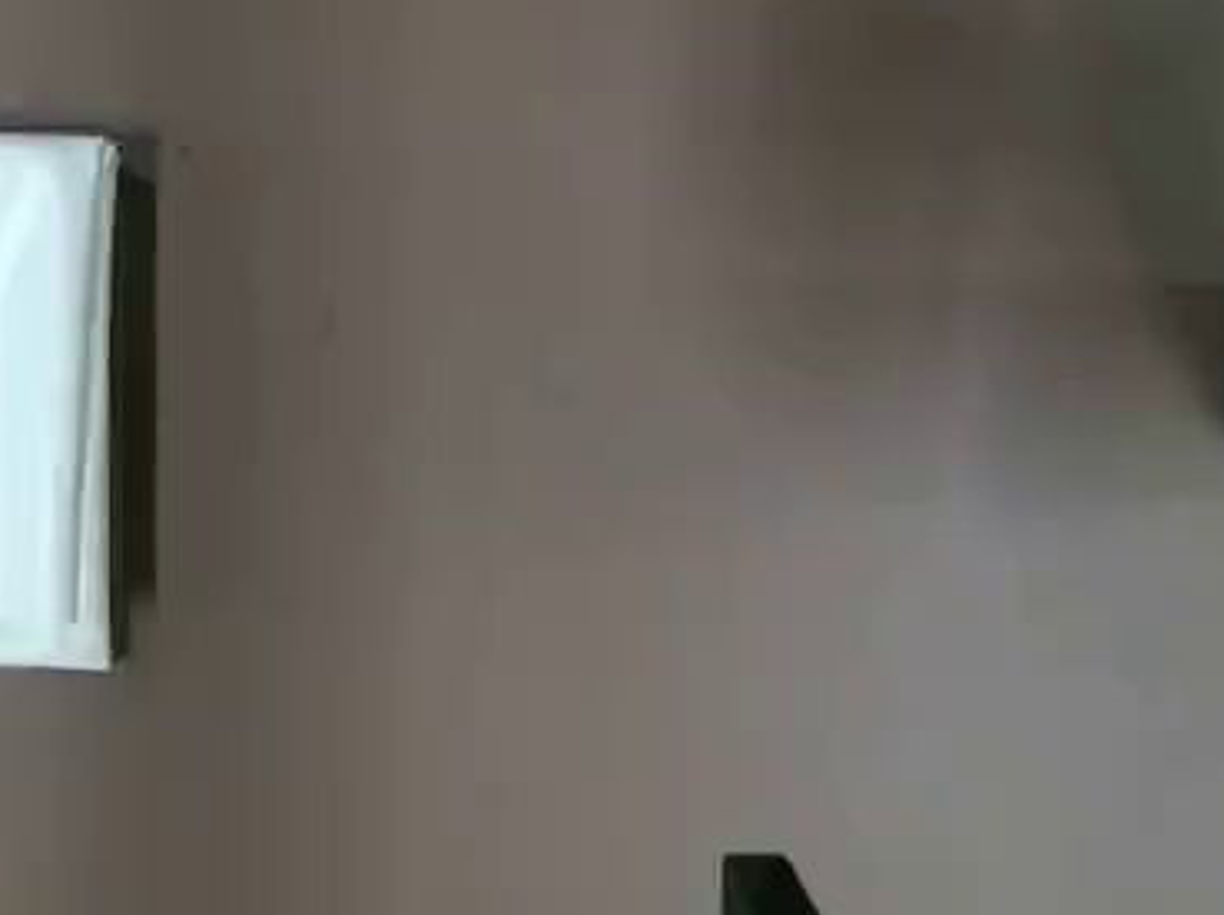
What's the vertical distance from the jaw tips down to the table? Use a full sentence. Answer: To bring its tips level with the table, the hand must descend 42.3 centimetres.
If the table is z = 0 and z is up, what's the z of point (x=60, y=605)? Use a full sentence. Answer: Measured up from the table, point (x=60, y=605) is at 1.6 centimetres.
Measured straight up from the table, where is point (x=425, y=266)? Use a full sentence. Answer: Point (x=425, y=266) is 0.0 centimetres above the table.
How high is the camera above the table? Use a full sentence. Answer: The camera is 56.9 centimetres above the table.
